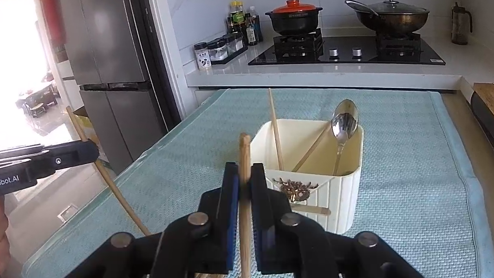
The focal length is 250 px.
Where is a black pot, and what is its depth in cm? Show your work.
Location: (302, 22)
Endpoints: (271, 24), (318, 20)
Span in pixels = √((318 − 271)² + (24 − 20)²) = 47 px
True span ≈ 19.8 cm
Distance from the camera = focal length × true span ÷ span in pixels = 250 × 19.8 ÷ 47 = 105.3 cm
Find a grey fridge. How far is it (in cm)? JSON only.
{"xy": [105, 46], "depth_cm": 111.1}
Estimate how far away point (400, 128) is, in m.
0.505
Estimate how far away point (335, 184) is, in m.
0.270
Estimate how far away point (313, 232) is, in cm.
7.2
